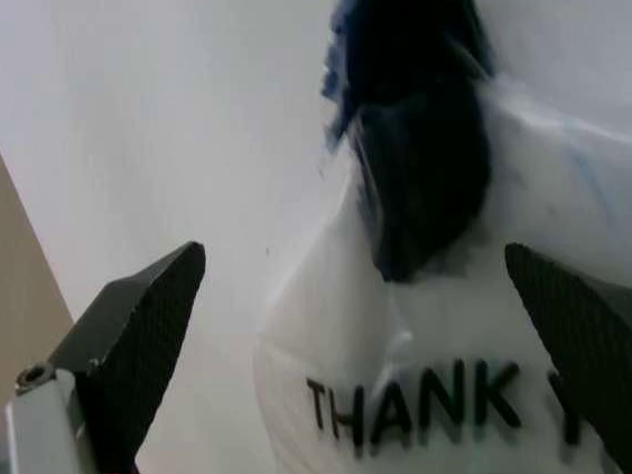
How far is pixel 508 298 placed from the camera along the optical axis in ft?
0.395

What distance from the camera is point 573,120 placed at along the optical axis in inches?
4.21

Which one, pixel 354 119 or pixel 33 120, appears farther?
pixel 33 120

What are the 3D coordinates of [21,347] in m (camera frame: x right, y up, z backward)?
(-1.322, -0.373, -1.596)

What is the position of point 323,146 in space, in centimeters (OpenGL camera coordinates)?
(0.3, 3.3, -17.6)

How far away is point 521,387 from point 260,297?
0.555ft

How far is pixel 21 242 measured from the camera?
1.586m

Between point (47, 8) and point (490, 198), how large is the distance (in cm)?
42.7

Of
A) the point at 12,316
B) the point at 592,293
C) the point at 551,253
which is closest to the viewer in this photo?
the point at 592,293

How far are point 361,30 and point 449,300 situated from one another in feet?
0.258

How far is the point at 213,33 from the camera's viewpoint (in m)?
0.206

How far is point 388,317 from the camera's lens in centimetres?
15.3

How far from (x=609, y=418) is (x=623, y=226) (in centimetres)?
4.1

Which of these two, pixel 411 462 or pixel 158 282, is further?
pixel 411 462

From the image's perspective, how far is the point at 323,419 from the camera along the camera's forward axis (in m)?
0.194

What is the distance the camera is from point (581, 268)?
0.105 meters

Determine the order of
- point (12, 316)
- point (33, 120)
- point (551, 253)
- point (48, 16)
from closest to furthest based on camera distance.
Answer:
point (551, 253) < point (48, 16) < point (33, 120) < point (12, 316)

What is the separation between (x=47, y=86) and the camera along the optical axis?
0.425 m

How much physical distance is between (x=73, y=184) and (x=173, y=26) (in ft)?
1.118

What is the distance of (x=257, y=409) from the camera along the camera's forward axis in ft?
0.998

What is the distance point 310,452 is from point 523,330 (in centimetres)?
13.8

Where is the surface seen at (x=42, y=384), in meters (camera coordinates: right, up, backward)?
(-0.052, -0.021, -0.067)

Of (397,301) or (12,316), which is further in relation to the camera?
(12,316)
